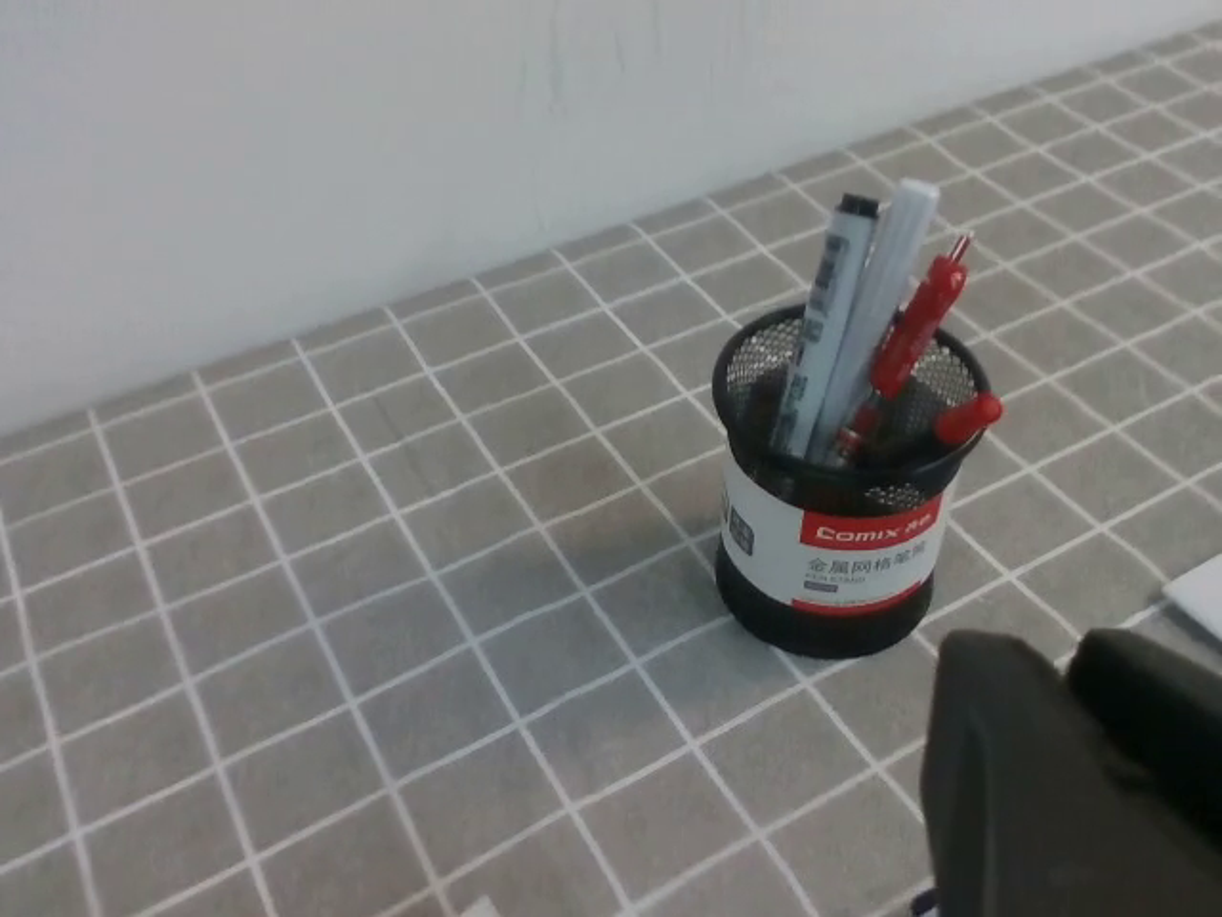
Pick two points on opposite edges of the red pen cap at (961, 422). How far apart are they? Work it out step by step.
True size ≈ 2.1 cm
Edges: (936, 436), (1001, 403)
Size in pixels = √((1001 - 936)² + (436 - 403)²) = 73 px
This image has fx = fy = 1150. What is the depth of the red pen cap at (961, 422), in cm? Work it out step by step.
Depth = focal length · true size / size in pixels = 1150 · 2.1 / 73 = 33.1 cm
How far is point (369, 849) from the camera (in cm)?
38.1
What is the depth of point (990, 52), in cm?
71.2
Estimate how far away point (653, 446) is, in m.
0.512
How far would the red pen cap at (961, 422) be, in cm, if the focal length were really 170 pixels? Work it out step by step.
Depth = focal length · true size / size in pixels = 170 · 2.1 / 73 = 4.9 cm
